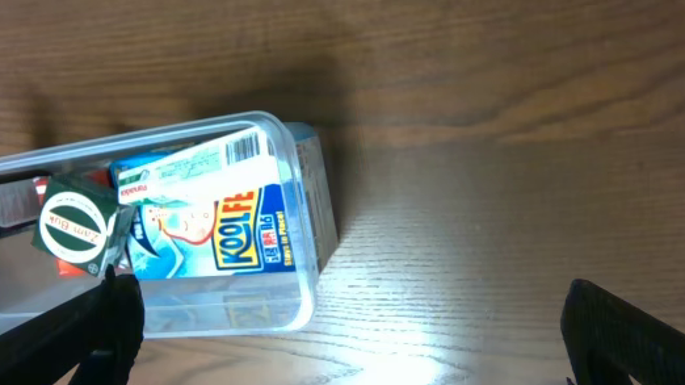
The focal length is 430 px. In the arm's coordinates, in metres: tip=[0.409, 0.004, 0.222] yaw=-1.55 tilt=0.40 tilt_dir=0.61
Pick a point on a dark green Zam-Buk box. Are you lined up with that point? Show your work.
Dark green Zam-Buk box: pixel (83, 229)
Spot straight below the gripper: (423, 172)
Gap right in the image ≈ -0.250 m
Gap up in the image ≈ -0.045 m
Image right, in the arm's axes = (cos(yaw), sin(yaw)) = (cos(-1.55), sin(-1.55)) = (0.021, -1.000)
Image up, in the arm's axes = (-sin(yaw), cos(yaw)) = (1.000, 0.021)
Move = gap right × image right + gap up × image up = -0.250 × (0.021, -1.000) + (-0.045) × (1.000, 0.021) = (-0.050, 0.249) m
Target = tip + move = (0.409, 0.004) + (-0.050, 0.249) = (0.359, 0.253) m
Length of the move = √((-0.050)² + 0.249²) = 0.254 m
Lined up (within 0.02 m)? 0.254 ≥ 0.02, so no
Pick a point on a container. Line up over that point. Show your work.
Container: pixel (1, 284)
Spot straight below the gripper: (423, 172)
Gap right in the image ≈ -0.352 m
Gap up in the image ≈ -0.104 m
Image right, in the arm's axes = (cos(yaw), sin(yaw)) = (cos(-1.55), sin(-1.55)) = (0.021, -1.000)
Image up, in the arm's axes = (-sin(yaw), cos(yaw)) = (1.000, 0.021)
Move = gap right × image right + gap up × image up = -0.352 × (0.021, -1.000) + (-0.104) × (1.000, 0.021) = (-0.111, 0.350) m
Target = tip + move = (0.409, 0.004) + (-0.111, 0.350) = (0.298, 0.354) m
Length of the move = √((-0.111)² + 0.350²) = 0.367 m
Lined up before moving (within 0.02 m)? 0.367 ≥ 0.02, so no
